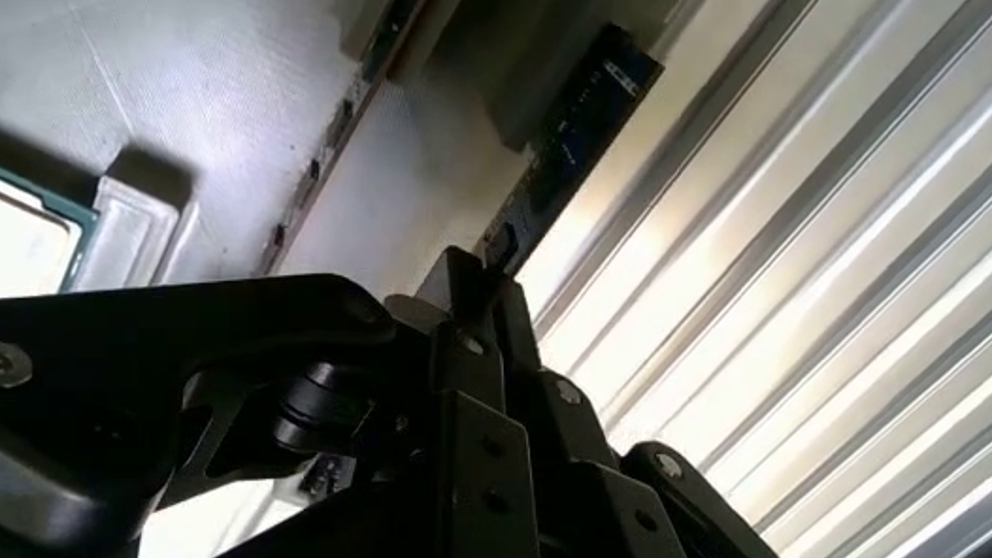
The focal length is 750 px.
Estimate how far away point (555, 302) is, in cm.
20.1
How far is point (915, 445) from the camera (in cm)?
24.3
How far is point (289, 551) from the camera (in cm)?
7.6
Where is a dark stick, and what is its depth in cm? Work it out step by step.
Position in the image: (585, 100)
Opposite edges: (484, 254), (636, 45)
Size in pixels = sqrt((636 - 484)**2 + (254 - 45)**2) = 258 px
True size ~ 5.0 cm
Depth = focal length * true size / size in pixels = 750 * 5.0 / 258 = 14.5 cm
